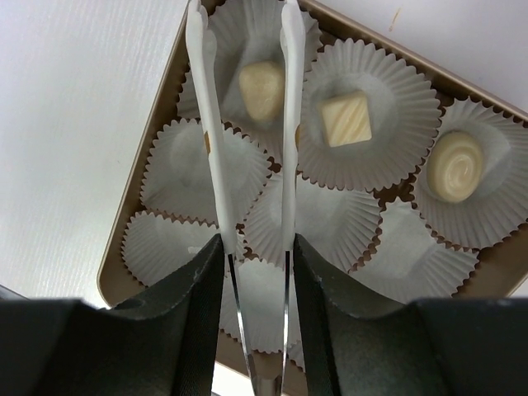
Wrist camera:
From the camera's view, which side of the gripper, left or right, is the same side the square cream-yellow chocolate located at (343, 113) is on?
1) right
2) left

1) right

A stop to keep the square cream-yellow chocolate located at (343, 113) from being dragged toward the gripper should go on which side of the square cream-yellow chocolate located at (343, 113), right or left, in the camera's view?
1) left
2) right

1) left

